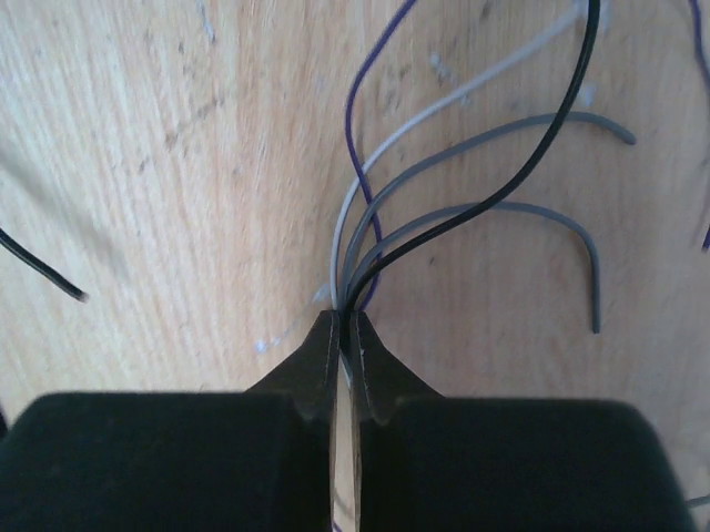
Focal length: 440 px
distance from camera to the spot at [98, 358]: 15 cm.
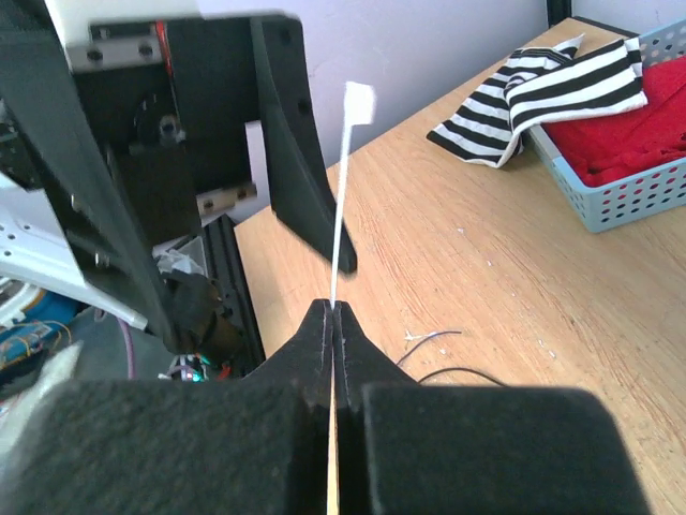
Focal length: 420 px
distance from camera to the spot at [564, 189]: 51 cm.
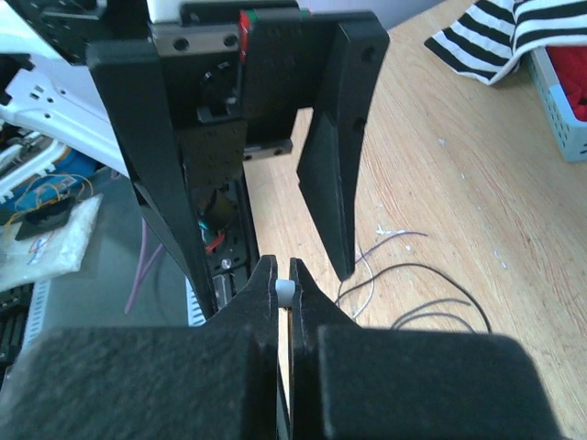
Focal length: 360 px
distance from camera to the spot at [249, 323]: 8 cm.
